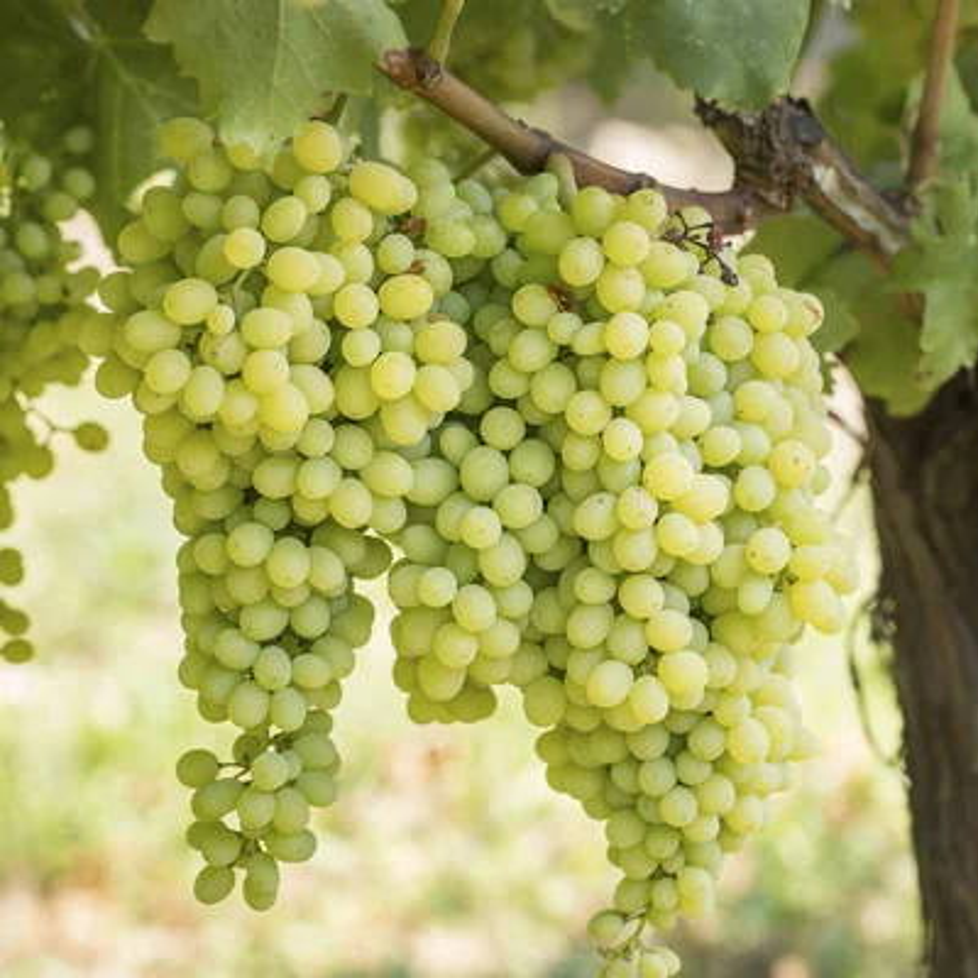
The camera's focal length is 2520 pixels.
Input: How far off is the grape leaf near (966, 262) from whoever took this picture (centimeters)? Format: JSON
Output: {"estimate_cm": 102.4}
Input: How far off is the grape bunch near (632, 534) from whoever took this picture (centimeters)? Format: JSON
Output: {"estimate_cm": 81.2}
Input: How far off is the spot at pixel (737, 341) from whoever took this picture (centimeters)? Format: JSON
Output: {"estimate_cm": 84.0}
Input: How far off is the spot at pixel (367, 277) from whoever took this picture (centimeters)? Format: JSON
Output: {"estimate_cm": 80.8}
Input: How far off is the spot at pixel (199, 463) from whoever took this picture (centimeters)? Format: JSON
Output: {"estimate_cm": 80.1}
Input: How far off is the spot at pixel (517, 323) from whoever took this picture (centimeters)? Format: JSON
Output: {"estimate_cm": 83.2}
